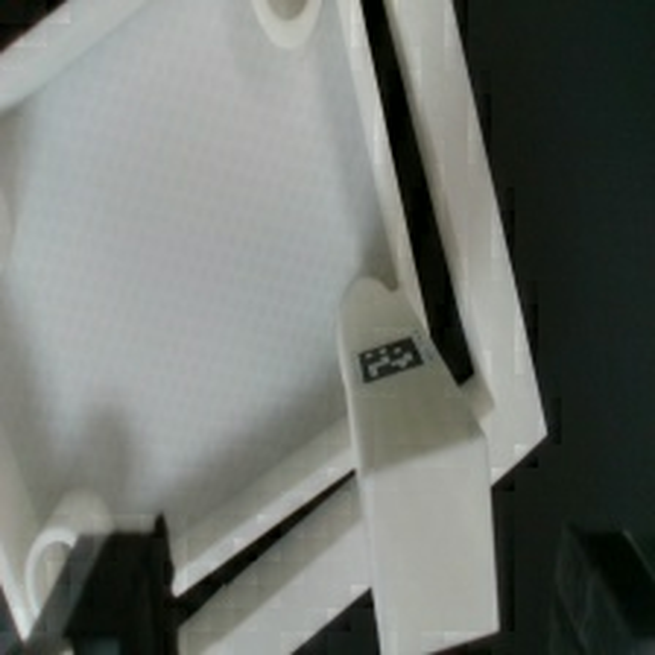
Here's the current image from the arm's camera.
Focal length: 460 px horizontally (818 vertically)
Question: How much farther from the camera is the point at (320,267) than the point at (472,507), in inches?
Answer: With the point at (472,507) set to zero depth, the point at (320,267) sits at 4.8 inches.

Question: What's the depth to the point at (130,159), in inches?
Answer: In camera coordinates, the point at (130,159) has a depth of 8.7 inches.

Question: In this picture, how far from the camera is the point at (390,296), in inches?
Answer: The point at (390,296) is at a depth of 8.3 inches.

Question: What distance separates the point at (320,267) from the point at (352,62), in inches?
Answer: The straight-line distance between the point at (320,267) and the point at (352,62) is 2.3 inches.

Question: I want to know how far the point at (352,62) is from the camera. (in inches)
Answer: The camera sees the point at (352,62) at a depth of 8.7 inches.

